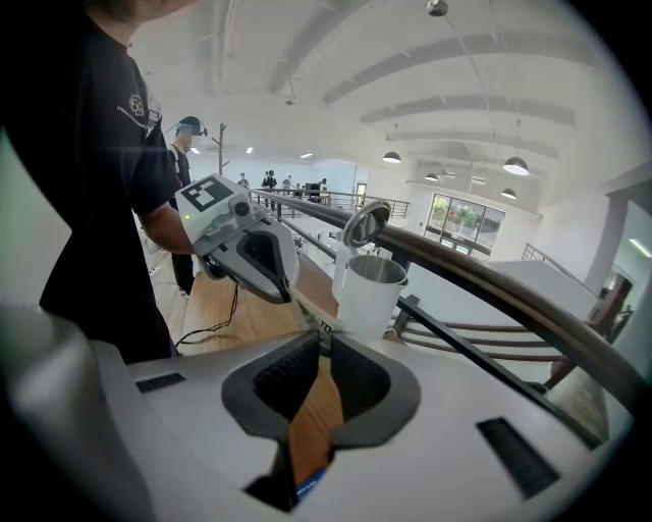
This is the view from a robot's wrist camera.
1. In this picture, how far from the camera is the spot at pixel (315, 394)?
0.268 m
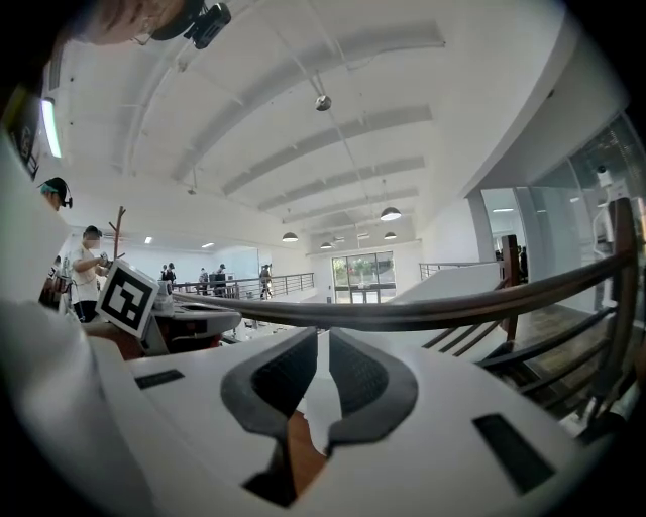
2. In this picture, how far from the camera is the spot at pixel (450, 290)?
1.484 m
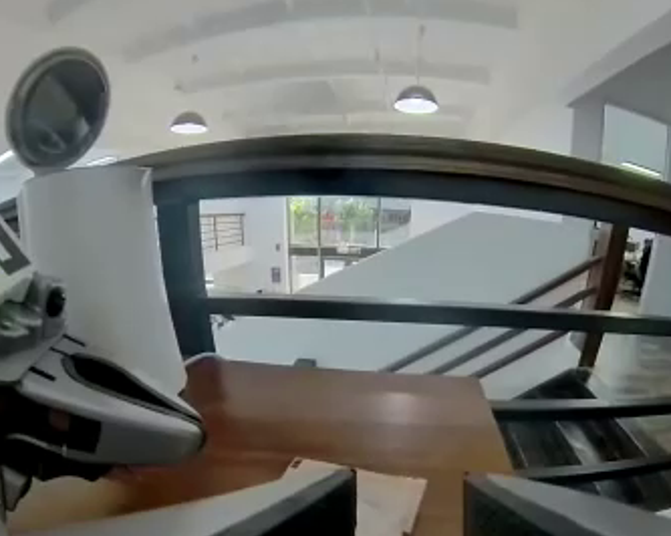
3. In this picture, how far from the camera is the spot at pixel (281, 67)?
5.225 m
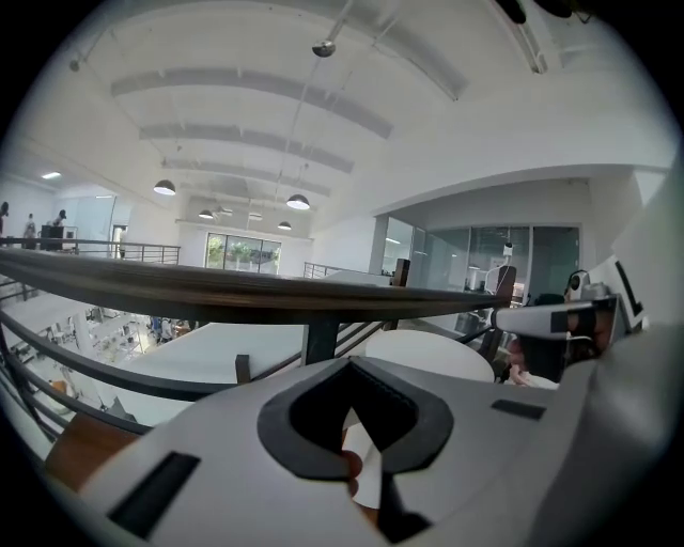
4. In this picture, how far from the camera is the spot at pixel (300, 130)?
2.747 m
